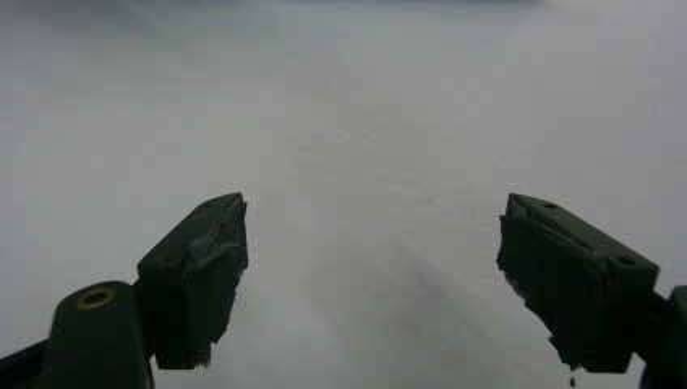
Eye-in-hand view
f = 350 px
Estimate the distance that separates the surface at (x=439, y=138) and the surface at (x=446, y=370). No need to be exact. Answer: 4 inches.
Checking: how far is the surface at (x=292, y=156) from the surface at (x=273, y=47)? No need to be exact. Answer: 3 inches.
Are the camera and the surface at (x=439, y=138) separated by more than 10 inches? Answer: No.
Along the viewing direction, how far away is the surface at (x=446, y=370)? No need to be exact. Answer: 5 inches.
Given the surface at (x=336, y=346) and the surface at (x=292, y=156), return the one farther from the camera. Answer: The surface at (x=292, y=156).
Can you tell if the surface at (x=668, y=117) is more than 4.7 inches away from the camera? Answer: Yes.
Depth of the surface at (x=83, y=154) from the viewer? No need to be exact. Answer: 6 inches.
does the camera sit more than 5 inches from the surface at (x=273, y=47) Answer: Yes.
